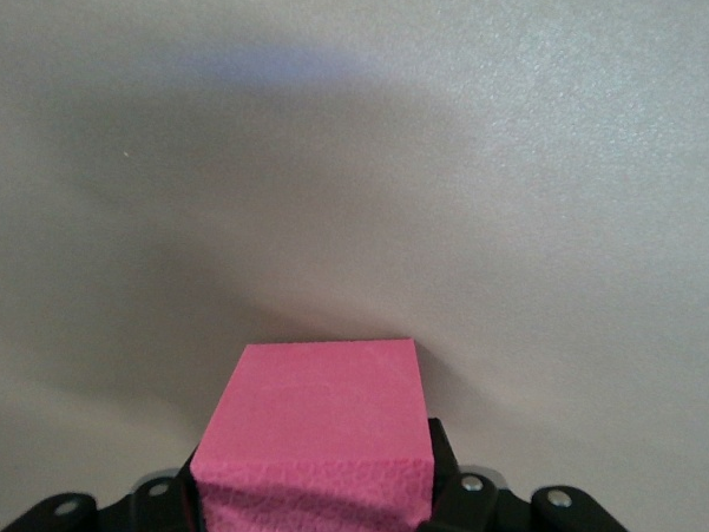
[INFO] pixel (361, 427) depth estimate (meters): 0.12
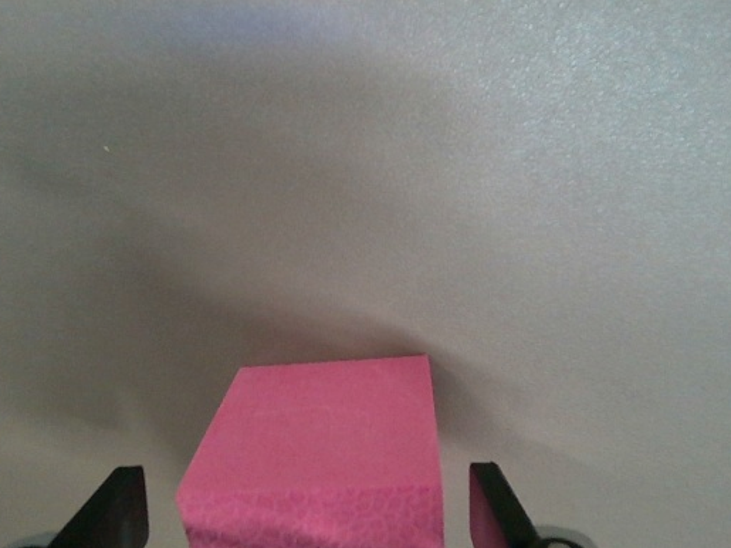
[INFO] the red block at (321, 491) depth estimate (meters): 0.12
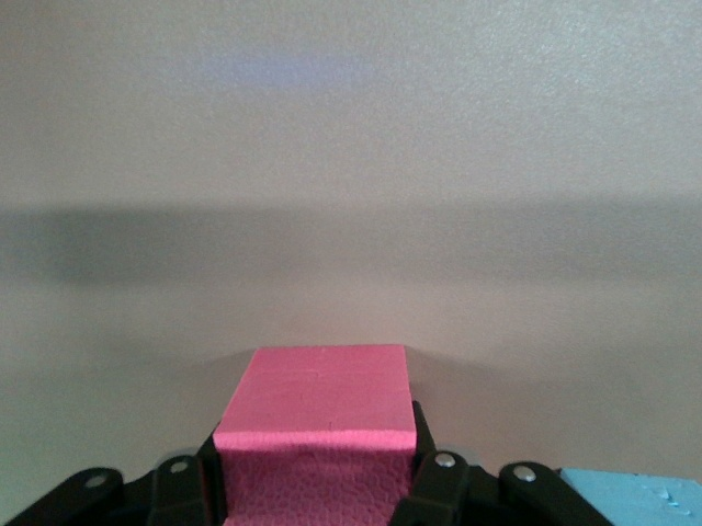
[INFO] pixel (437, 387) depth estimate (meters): 0.18
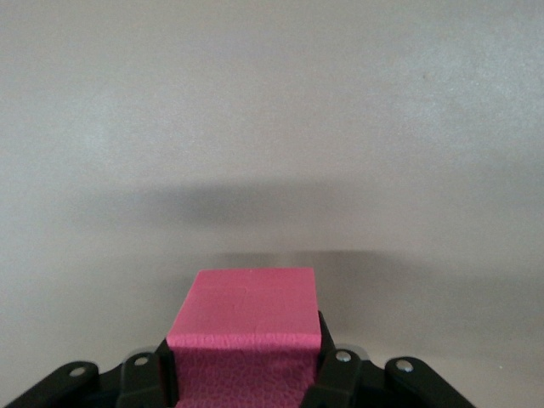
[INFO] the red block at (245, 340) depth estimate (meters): 0.12
